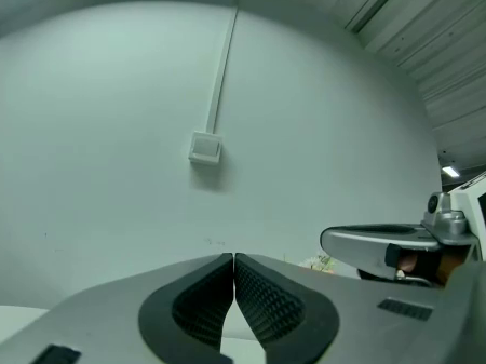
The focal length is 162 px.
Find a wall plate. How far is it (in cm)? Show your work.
Location: (204, 148)
Edges: (203, 164), (207, 133)
Apparent span = √((207 − 203)² + (164 − 133)²) = 31 px
Physical span ≈ 9.0 cm
Distance = focal length × physical span ÷ apparent span = 162 × 9.0 ÷ 31 = 47.0 cm
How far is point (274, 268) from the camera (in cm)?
8.6
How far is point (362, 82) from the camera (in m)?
0.726
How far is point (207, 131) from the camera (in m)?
0.495
